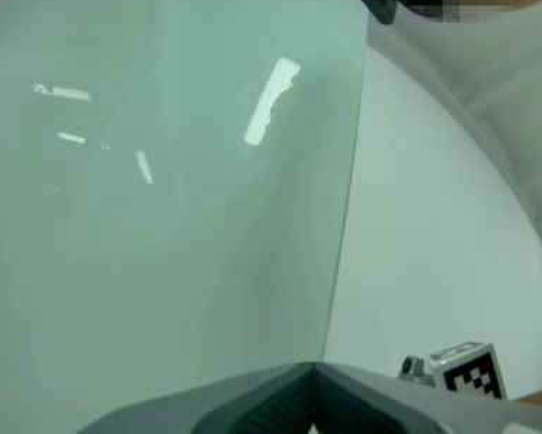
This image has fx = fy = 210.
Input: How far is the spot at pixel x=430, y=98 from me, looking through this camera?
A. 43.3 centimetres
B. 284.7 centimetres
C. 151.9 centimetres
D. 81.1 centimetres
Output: D
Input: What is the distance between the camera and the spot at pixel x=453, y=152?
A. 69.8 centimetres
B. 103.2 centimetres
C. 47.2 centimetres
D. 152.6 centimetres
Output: A
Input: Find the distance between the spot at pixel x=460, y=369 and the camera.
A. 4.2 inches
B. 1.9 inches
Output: A
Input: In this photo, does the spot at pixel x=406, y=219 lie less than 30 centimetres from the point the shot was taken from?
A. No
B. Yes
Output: A
